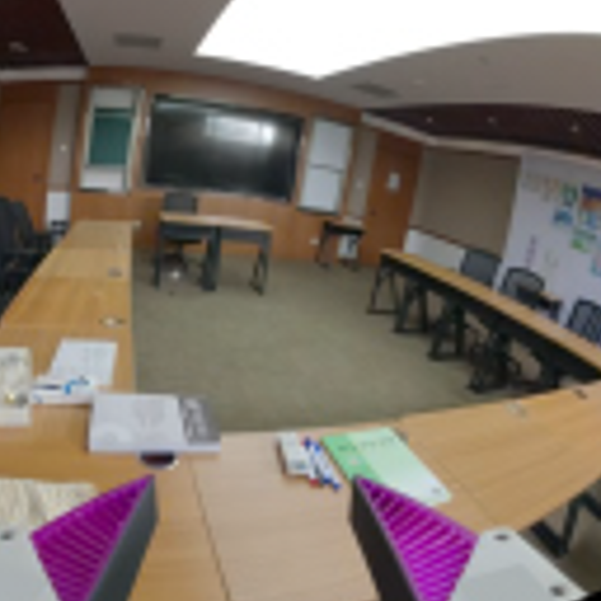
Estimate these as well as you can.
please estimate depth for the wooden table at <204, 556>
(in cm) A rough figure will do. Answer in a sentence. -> The wooden table at <204, 556> appears at a camera distance of 56 cm.
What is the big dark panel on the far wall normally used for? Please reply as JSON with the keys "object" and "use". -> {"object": "large wall-mounted screen", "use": "showing presentations or videos to people in the room"}
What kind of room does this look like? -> A classroom or meeting room
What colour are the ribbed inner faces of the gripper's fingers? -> They are bright purple.
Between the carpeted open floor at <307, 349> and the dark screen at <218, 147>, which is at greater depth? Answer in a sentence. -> As for the carpeted open floor at <307, 349> and the dark screen at <218, 147>, the farther away is the dark screen.
